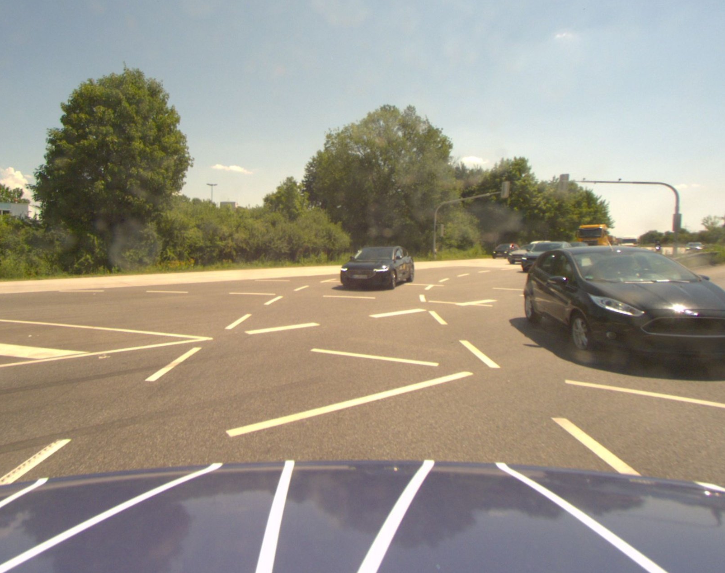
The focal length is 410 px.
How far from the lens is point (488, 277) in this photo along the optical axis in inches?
790

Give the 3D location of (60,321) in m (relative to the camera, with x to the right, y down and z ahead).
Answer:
(-6.80, 0.83, 8.32)

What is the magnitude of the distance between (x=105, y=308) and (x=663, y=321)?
11.5 meters

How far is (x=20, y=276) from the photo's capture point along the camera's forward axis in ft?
62.1

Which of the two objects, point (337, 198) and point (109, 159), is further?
point (337, 198)

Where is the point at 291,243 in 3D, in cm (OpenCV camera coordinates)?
(-572, -334, 3171)

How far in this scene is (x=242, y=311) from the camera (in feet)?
33.2

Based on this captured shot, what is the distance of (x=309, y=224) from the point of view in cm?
3431

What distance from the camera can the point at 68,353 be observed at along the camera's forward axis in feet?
20.0

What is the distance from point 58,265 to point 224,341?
2056cm

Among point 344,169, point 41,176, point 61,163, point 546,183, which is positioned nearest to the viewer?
point 61,163

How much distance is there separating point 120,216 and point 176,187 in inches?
169

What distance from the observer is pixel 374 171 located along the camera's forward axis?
42.5 m

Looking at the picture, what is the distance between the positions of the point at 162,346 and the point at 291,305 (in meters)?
4.70

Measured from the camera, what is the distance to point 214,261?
2762 centimetres

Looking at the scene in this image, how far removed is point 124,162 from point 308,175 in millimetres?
37018

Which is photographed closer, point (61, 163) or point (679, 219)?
point (61, 163)

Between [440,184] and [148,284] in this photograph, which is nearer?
[148,284]

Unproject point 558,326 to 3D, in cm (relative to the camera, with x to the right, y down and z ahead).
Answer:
(293, 59, 707)

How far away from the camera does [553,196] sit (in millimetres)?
55726

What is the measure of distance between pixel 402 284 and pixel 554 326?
9.76 m

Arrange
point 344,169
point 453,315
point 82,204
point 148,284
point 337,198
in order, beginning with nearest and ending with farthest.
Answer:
point 453,315, point 148,284, point 82,204, point 337,198, point 344,169

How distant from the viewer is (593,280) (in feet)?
27.0
